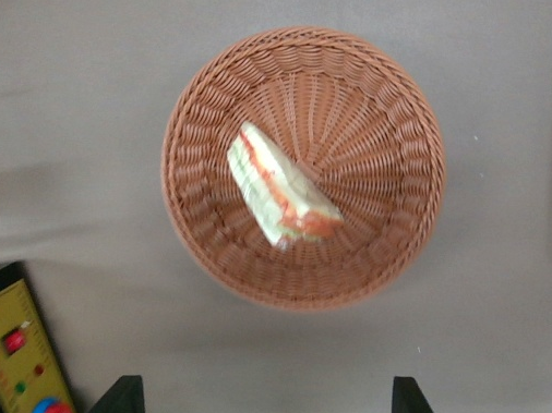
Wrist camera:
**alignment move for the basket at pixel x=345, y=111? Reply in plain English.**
Adjust 2.3 inches to the right and 5.8 inches up.

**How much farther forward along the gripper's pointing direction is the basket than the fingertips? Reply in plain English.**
Close to 12.5 inches.

